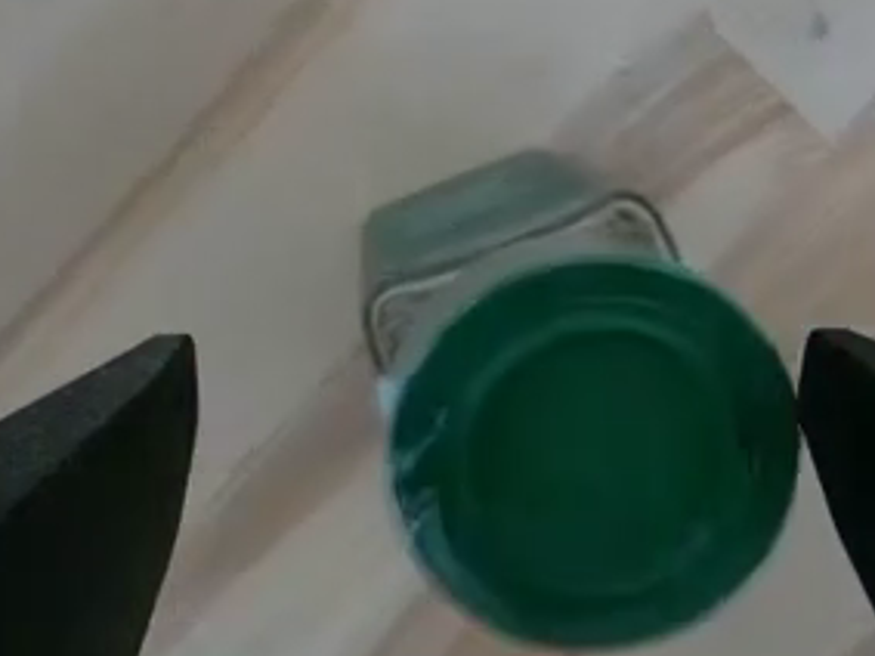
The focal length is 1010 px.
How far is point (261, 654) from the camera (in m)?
0.219
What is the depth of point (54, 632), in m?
0.075
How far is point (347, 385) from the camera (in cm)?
21.2
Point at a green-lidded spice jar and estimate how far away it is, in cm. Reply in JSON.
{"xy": [582, 444], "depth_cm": 10.4}
